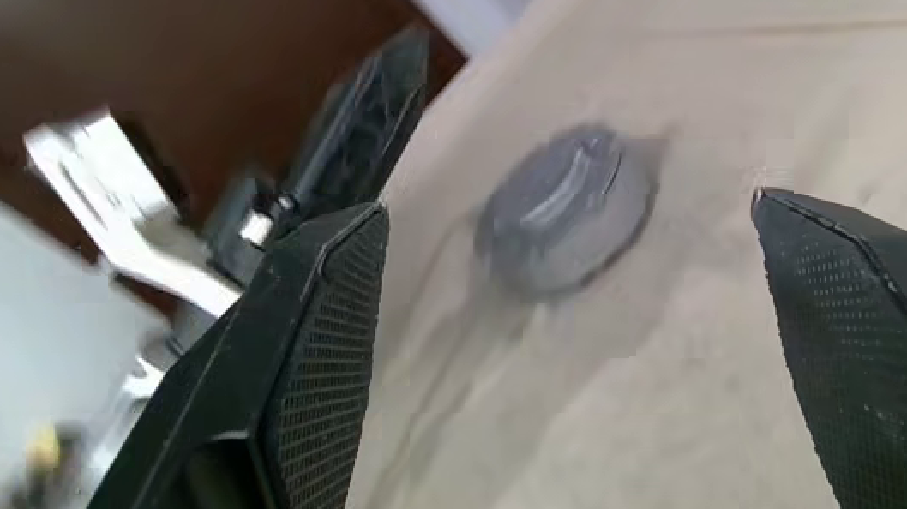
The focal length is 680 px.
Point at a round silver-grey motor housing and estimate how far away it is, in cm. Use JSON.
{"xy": [566, 206], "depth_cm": 32.0}
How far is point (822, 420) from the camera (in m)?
0.08
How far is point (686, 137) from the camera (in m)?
0.34
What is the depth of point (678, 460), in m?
0.22
